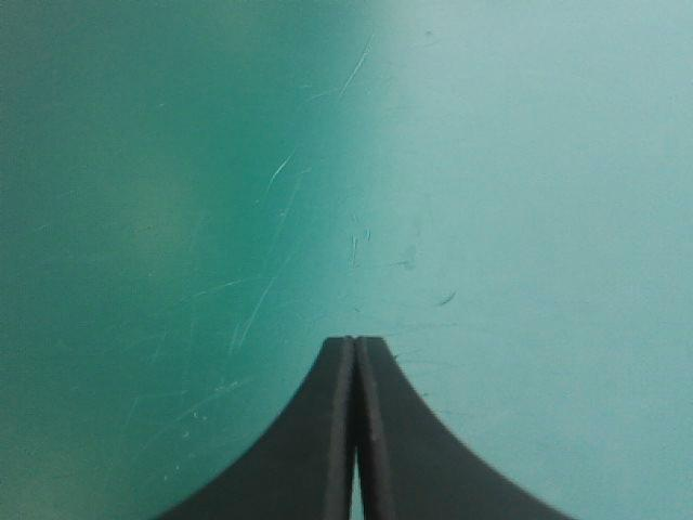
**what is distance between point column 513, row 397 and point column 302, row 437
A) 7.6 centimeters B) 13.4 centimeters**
B

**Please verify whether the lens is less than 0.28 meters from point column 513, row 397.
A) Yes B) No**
A

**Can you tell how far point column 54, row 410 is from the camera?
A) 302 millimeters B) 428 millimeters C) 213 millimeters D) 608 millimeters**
C

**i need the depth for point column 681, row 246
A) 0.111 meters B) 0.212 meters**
B

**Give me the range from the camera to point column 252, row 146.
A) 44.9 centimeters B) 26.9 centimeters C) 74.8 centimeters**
B

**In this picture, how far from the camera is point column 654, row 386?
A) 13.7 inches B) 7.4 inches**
B

